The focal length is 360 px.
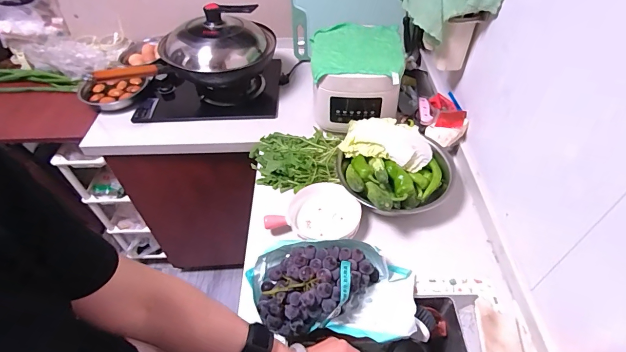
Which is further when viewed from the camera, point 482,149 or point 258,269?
point 482,149

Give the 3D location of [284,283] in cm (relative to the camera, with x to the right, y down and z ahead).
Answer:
(-5.1, 19.5, 64.5)

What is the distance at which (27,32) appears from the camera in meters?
1.204

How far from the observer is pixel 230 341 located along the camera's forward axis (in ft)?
1.426

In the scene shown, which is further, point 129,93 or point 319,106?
point 129,93

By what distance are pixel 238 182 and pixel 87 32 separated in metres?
0.754

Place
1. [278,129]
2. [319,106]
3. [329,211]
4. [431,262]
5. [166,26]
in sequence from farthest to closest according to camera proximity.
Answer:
[166,26], [278,129], [319,106], [329,211], [431,262]

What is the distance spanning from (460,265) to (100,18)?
1308 millimetres

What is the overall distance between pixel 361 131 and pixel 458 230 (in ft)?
0.985

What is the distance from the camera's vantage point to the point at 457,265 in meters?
0.712

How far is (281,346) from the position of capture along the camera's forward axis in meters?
0.464

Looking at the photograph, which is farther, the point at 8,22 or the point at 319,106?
the point at 8,22

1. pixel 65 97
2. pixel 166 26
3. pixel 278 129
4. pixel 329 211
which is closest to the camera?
pixel 329 211

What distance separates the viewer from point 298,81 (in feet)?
3.817

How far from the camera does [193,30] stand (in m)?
0.947

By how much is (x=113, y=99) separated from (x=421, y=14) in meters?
0.880

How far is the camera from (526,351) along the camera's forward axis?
1.981 ft

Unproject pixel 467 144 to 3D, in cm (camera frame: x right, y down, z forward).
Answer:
(37.6, -7.8, 87.0)

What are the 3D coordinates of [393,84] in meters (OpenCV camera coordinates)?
(0.189, -0.214, 0.835)

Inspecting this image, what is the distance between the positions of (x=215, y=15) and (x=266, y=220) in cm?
58.3

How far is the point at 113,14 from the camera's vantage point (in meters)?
1.174

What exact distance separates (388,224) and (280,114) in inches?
18.79

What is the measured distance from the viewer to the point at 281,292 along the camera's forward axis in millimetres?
626
